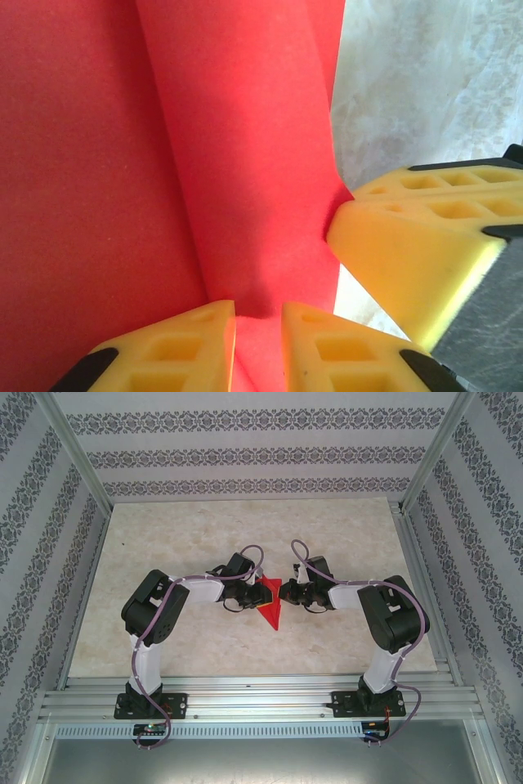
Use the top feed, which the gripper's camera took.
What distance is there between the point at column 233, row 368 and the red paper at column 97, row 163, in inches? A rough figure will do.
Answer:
3 inches
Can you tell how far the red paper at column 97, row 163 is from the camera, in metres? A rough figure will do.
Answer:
0.06 metres
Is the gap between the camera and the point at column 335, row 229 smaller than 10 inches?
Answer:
yes
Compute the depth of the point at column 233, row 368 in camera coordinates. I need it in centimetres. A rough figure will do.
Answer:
10 centimetres
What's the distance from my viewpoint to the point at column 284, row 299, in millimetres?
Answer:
100 millimetres
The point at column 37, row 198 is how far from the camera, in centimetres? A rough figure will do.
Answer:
6 centimetres
